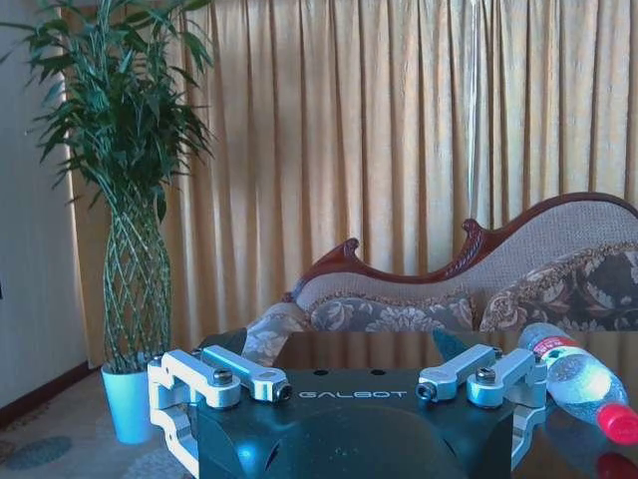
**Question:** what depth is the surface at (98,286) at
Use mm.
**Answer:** About 2489mm from the camera.

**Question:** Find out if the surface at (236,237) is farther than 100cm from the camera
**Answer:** yes

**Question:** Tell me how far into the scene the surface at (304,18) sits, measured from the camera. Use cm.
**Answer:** Its depth is about 234cm.

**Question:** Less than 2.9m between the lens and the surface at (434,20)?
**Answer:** yes

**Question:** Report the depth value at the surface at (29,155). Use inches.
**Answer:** About 87in from the camera.

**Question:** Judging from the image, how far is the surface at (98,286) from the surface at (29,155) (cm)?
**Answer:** I'd say 86cm.

